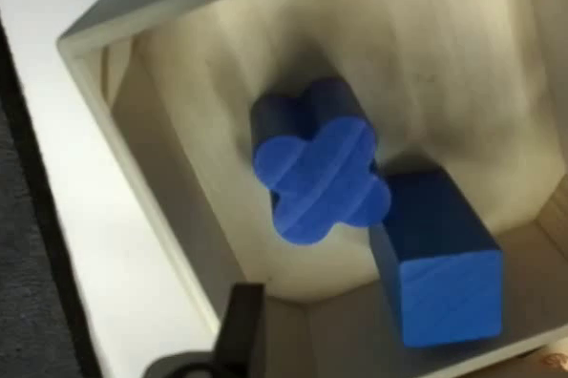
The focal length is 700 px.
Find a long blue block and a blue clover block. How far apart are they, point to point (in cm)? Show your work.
Long blue block: pixel (437, 254), depth ~ 19.8 cm
Blue clover block: pixel (314, 135), depth ~ 19.5 cm
Offset in the image plane ~ 4.8 cm
Depth offset = 19.8 - 19.5 = 0.3 cm
Total distance = sqrt(offset in the image plane**2 + depth offset**2) = sqrt(4.8**2 + 0.3**2) = 4.8 cm
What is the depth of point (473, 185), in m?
0.255
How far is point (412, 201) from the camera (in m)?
0.228
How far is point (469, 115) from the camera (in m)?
0.241
